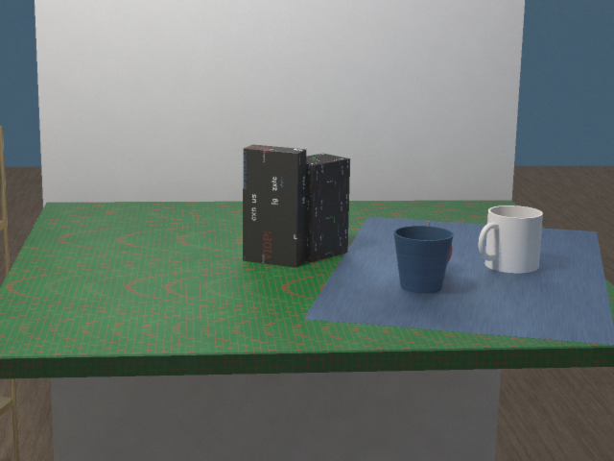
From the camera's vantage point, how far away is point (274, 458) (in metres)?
2.445

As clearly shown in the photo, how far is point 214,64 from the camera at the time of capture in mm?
2220

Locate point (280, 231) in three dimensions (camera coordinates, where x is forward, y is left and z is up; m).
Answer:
(1.810, 0.042, -0.002)

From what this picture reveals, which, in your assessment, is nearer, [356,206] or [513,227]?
[513,227]

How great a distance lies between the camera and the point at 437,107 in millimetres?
2284

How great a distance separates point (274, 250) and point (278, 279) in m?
0.085

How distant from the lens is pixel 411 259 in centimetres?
168.0

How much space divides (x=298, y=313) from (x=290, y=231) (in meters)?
0.238

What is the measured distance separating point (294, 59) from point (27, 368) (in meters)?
1.013

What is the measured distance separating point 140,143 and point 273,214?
538mm

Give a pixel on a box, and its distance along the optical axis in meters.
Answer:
[326,206], 1.846 meters

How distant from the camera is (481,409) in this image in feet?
8.082

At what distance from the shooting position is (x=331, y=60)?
2240mm

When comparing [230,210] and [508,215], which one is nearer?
[508,215]

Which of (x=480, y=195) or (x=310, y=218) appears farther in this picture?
(x=480, y=195)

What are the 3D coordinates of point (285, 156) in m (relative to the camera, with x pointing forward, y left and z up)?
(1.777, 0.034, 0.117)

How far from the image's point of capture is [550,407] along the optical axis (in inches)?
123.83

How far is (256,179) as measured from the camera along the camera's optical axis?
5.919ft
